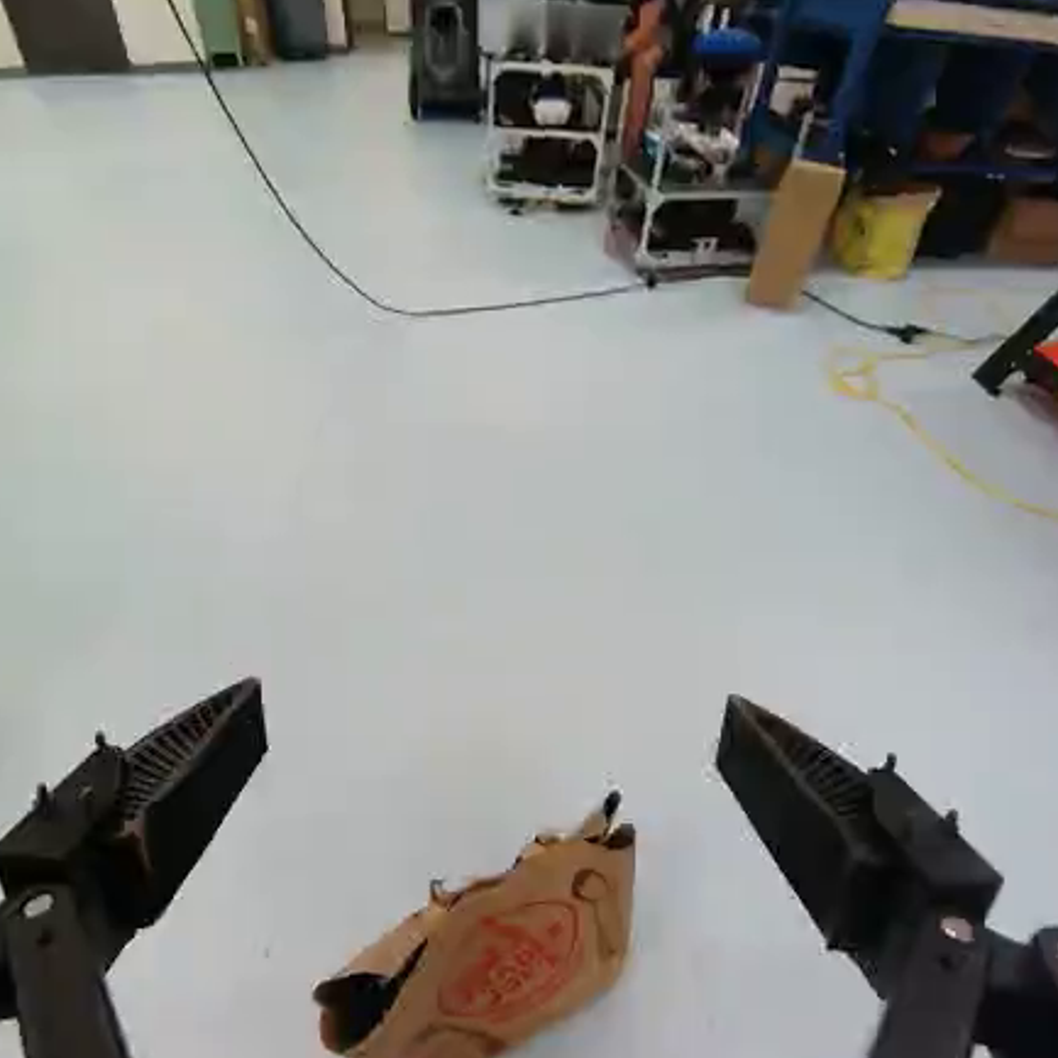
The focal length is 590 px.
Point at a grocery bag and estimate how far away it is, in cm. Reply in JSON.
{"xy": [524, 954], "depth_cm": 66.5}
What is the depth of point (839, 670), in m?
1.145
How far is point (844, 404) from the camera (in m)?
1.786
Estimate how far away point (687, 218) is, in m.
2.374
